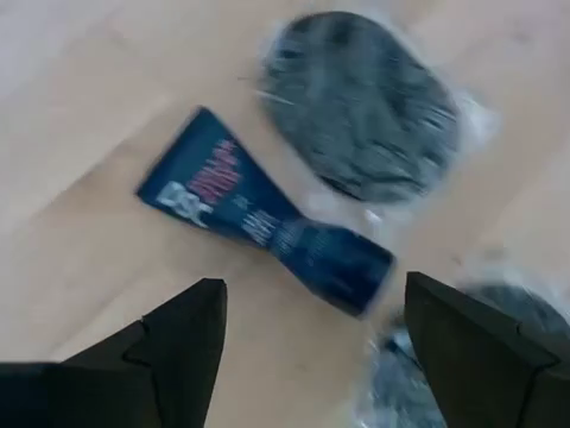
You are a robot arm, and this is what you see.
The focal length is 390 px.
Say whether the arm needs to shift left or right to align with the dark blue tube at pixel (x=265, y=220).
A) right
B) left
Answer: B
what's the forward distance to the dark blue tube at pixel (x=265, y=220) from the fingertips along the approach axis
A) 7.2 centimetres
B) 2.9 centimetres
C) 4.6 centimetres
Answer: B
